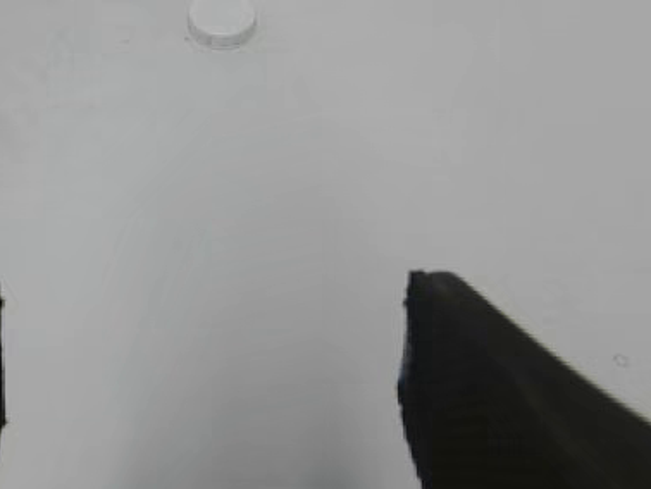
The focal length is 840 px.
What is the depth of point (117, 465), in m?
0.318
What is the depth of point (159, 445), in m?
0.323
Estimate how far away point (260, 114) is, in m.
0.422
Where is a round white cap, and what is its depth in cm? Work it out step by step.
Location: (221, 19)
Opposite edges: (190, 22), (255, 22)
Size in pixels = 255 - 190 = 65 px
Actual size ≈ 3.6 cm
Depth = focal length · actual size / size in pixels = 840 · 3.6 / 65 = 46.5 cm
